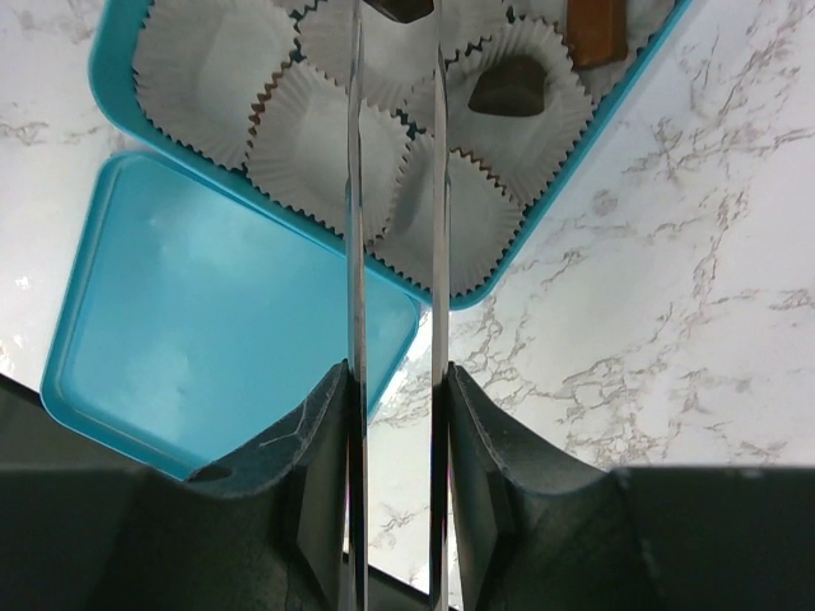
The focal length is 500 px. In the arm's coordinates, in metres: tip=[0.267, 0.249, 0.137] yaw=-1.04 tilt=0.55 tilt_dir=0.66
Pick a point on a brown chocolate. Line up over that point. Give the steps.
Brown chocolate: at (595, 22)
Going straight down, the gripper lands at: (413, 303)
Offset right in the picture ≈ 0.072 m
Offset up in the picture ≈ 0.113 m
Picture right, in the arm's axes = (cos(yaw), sin(yaw)) = (cos(-1.04), sin(-1.04)) = (0.506, -0.862)
Picture up, in the arm's axes = (-sin(yaw), cos(yaw)) = (0.862, 0.506)
Move = offset right · picture right + offset up · picture up = 0.072 · (0.506, -0.862) + 0.113 · (0.862, 0.506) = (0.134, -0.005) m
Goal = tip + move = (0.267, 0.249) + (0.134, -0.005) = (0.401, 0.244) m
Distance to move = √(0.134² + (-0.005)²) = 0.134 m
Lined up to begin with (within 0.02 m)? 0.134 ≥ 0.02, so no
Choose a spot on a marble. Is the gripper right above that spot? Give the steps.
Marble: at (643, 334)
Going straight down, the gripper lands at: (413, 303)
Offset right in the picture ≈ 0.122 m
Offset up in the picture ≈ -0.033 m
Picture right, in the arm's axes = (cos(yaw), sin(yaw)) = (cos(-1.04), sin(-1.04)) = (0.506, -0.862)
Picture up, in the arm's axes = (-sin(yaw), cos(yaw)) = (0.862, 0.506)
Move = offset right · picture right + offset up · picture up = 0.122 · (0.506, -0.862) + (-0.033) · (0.862, 0.506) = (0.033, -0.122) m
Goal = tip + move = (0.267, 0.249) + (0.033, -0.122) = (0.300, 0.127) m
Distance to move = √(0.033² + (-0.122)²) = 0.126 m
Lined up (within 0.02 m)? 0.126 ≥ 0.02, so no
